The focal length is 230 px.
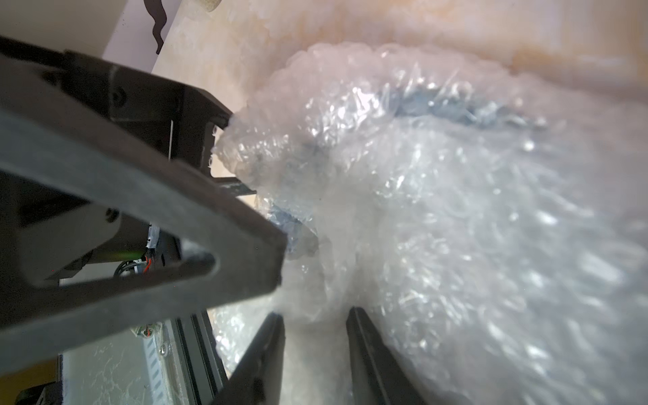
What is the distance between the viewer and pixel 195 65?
1.038 feet

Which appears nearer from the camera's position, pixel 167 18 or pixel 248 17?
pixel 248 17

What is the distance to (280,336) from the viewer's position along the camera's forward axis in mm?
88

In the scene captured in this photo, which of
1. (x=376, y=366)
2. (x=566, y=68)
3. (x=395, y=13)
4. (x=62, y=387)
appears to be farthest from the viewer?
(x=62, y=387)

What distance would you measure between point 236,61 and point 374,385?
295 millimetres

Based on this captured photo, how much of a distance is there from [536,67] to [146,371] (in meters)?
0.44

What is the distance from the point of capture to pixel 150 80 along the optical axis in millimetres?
101

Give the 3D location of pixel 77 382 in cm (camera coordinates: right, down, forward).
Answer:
(-44.6, 32.6, 42.3)

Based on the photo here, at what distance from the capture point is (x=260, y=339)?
0.249 feet

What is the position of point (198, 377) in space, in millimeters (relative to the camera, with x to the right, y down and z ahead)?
(-114, 164, 220)

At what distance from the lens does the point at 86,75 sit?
0.08 meters

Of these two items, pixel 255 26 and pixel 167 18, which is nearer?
pixel 255 26

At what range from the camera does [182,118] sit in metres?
0.13

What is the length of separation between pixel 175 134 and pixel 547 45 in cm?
19.0

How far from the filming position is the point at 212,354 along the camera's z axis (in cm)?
21.3

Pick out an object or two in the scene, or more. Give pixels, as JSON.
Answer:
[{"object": "bowl", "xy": [456, 101]}]

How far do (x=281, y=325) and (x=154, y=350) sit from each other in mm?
291

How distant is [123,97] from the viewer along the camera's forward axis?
0.09m
